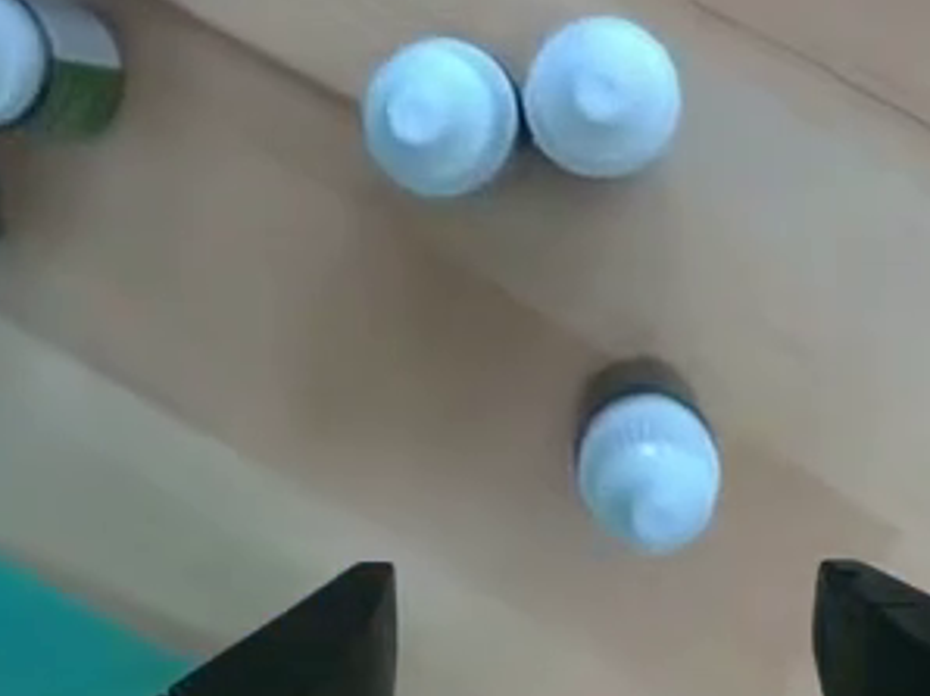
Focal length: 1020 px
### If this photo were rotated 90 degrees clockwise, would the cap at <603, 88> be below or above the bottle at <444, 120>?
below

### If the arm is centered on the cap at <603, 88> and needs to be centered on the bottle at <444, 120>, does it move left or right in the camera view?
left

